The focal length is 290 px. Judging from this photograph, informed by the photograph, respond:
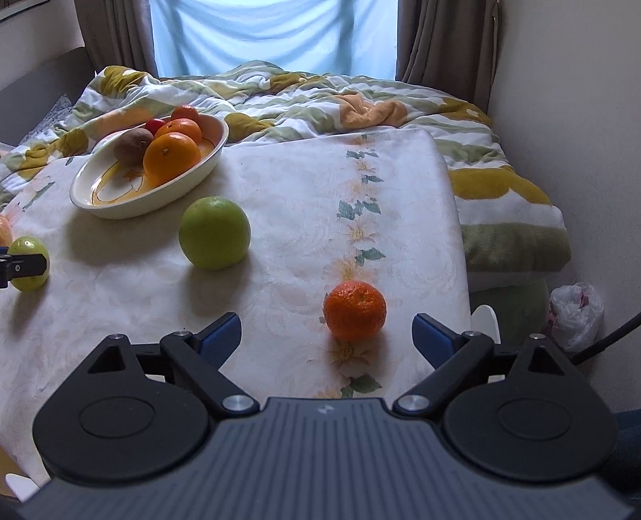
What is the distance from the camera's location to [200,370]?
2.75 inches

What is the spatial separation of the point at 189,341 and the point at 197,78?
1.454 m

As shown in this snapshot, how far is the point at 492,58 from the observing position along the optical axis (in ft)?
2.988

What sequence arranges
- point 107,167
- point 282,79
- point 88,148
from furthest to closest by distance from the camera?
point 282,79 → point 88,148 → point 107,167

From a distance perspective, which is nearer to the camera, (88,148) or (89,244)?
(89,244)

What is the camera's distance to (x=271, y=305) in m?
0.190

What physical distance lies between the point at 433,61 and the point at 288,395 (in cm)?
137.1

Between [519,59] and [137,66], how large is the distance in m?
1.772

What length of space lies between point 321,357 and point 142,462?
13.8 centimetres

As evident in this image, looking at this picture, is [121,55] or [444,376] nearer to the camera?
[444,376]

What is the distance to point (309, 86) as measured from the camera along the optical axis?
3.151ft

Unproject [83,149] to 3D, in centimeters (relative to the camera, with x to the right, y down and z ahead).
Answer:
(-86.2, -34.9, 77.0)

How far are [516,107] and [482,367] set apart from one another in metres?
1.111

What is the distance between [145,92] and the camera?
78.6 cm

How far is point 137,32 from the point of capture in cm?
100.3

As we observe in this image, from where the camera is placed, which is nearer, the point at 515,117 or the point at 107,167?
the point at 107,167

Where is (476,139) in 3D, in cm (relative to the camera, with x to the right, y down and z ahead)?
(41.2, -28.8, 69.7)

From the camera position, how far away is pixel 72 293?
187 millimetres

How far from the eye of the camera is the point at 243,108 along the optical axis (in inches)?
35.67

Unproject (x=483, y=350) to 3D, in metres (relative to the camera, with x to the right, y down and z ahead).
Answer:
(0.047, 0.031, 0.076)

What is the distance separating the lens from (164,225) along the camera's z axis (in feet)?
0.795

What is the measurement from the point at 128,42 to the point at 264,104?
3.355 ft

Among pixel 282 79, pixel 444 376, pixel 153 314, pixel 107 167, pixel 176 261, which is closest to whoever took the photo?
pixel 444 376
